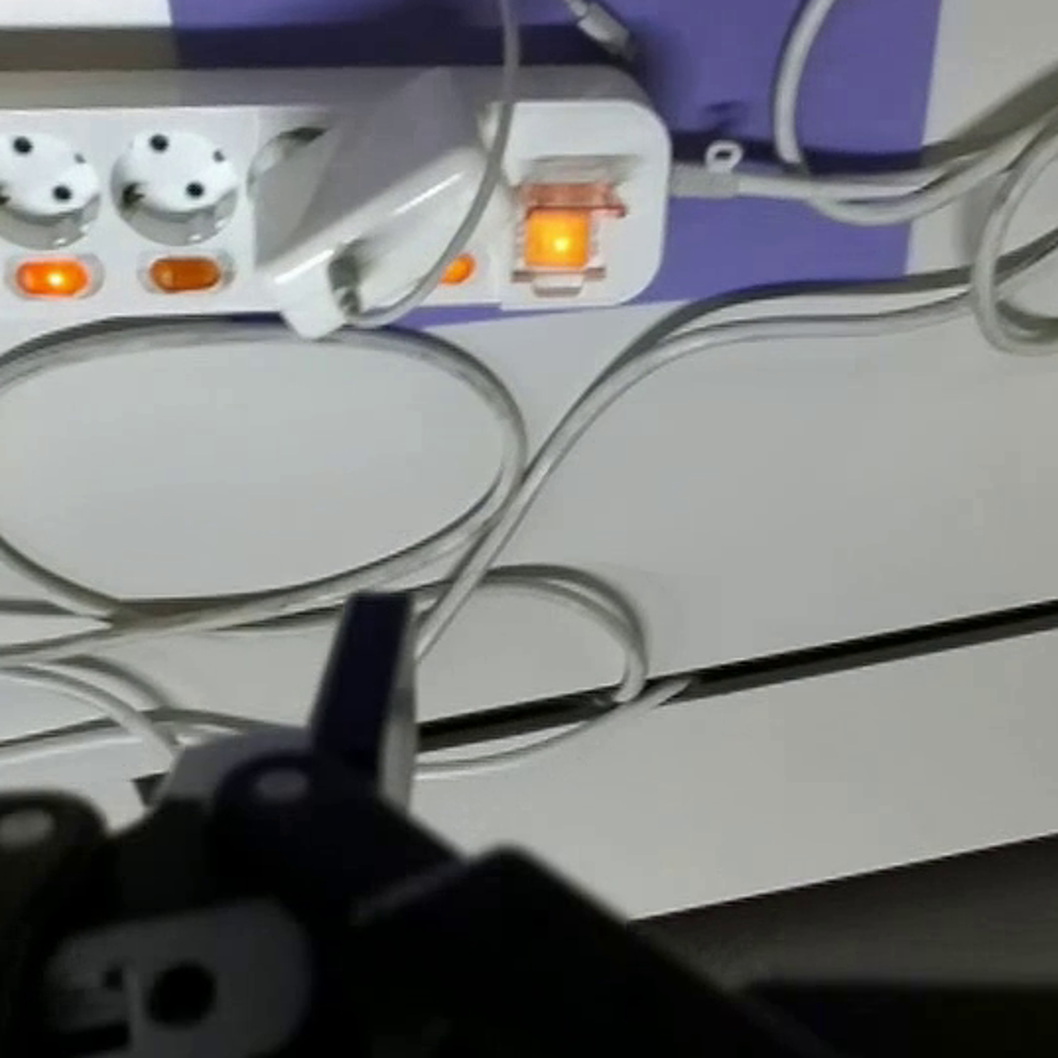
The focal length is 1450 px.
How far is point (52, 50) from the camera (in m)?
0.459
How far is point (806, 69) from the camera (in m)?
0.501
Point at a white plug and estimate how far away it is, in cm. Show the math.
Position in the image: (396, 164)
Endpoints: (264, 275), (479, 140)
Apparent span = √((479 - 264)² + (275 - 140)²) = 254 px
Actual span ≈ 6.9 cm
Distance = focal length · actual span / apparent span = 1450 · 6.9 / 254 = 39.4 cm
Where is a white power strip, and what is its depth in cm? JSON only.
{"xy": [71, 199], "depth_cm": 46.7}
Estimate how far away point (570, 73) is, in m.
0.470
